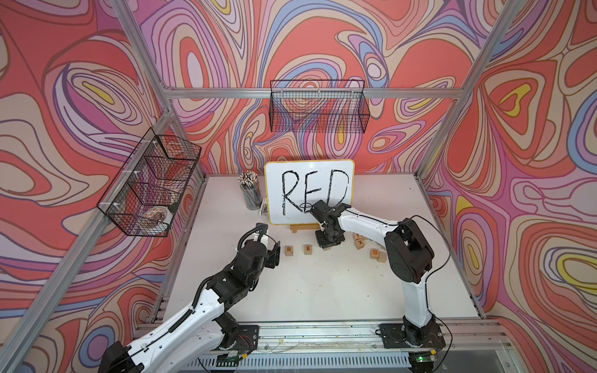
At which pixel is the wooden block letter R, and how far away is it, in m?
(289, 250), 0.918 m
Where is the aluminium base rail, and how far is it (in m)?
(240, 346), 0.729 m
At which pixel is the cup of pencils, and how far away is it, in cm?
(248, 181), 94.7 cm
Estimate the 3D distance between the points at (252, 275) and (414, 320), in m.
0.467
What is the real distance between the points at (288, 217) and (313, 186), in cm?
17.1
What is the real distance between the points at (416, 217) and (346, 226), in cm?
19.4
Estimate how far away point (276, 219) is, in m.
0.963
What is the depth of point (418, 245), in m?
0.537
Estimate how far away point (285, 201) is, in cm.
92.6
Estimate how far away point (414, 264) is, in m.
0.525
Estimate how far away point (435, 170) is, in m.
1.133
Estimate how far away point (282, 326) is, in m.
0.782
